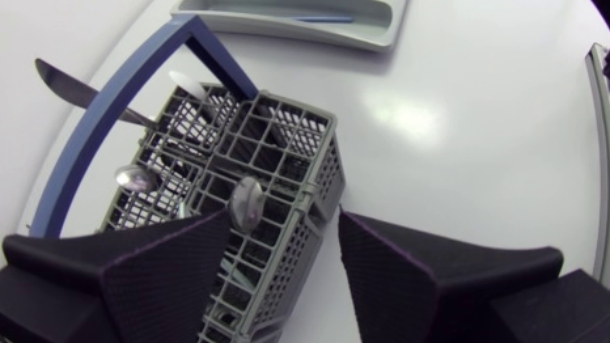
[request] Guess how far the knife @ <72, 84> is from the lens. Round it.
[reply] 15 cm.
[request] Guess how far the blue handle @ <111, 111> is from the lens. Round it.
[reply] 11 cm.
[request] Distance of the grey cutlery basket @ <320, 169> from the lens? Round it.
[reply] 18 cm.
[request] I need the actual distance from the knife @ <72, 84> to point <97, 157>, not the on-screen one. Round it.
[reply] 30 cm.
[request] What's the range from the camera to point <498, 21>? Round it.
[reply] 33 cm.
